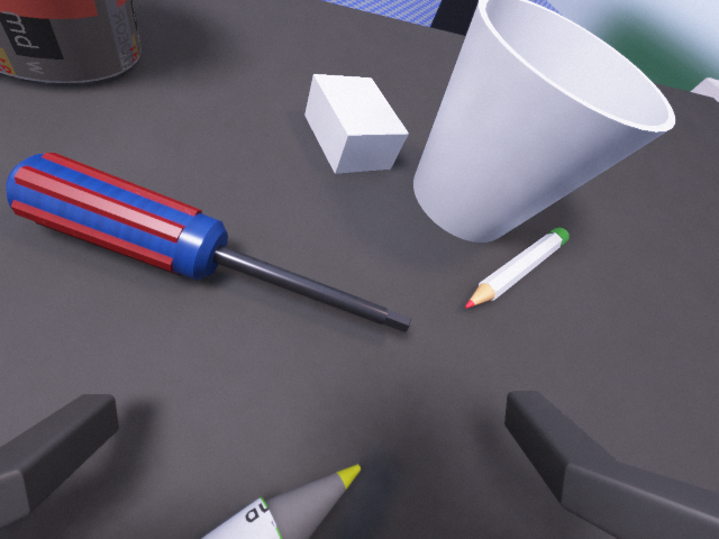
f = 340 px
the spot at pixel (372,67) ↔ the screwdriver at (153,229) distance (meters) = 0.218
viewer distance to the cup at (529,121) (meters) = 0.125
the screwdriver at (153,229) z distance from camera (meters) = 0.111
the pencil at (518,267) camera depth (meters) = 0.177
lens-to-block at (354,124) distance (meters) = 0.171
